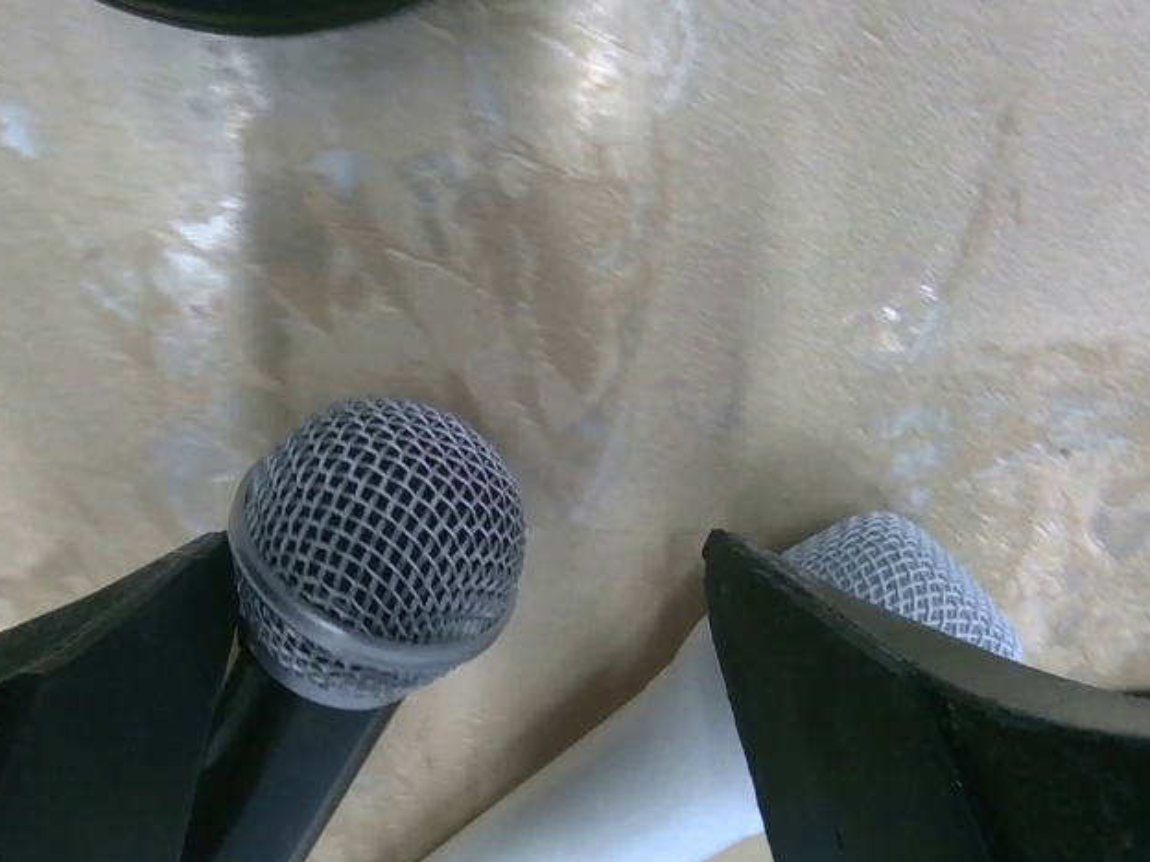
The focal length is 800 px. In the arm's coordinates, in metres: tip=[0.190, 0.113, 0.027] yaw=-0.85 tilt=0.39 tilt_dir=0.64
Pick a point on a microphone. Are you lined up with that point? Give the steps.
Microphone: at (633, 809)
Going straight down, the gripper lands at: (467, 594)
Error right in the picture ≈ 0.035 m
Error up in the picture ≈ -0.055 m
Picture right, in the arm's axes = (cos(yaw), sin(yaw)) = (cos(-0.85), sin(-0.85)) = (0.660, -0.751)
Picture up, in the arm's axes = (-sin(yaw), cos(yaw)) = (0.751, 0.660)
Move = error right × picture right + error up × picture up = 0.035 × (0.660, -0.751) + (-0.055) × (0.751, 0.660) = (-0.018, -0.063) m
Target = tip + move = (0.190, 0.113) + (-0.018, -0.063) = (0.172, 0.050) m
Distance to move = √((-0.018)² + (-0.063)²) = 0.066 m
Lined up (within 0.02 m)? 0.066 ≥ 0.02, so no
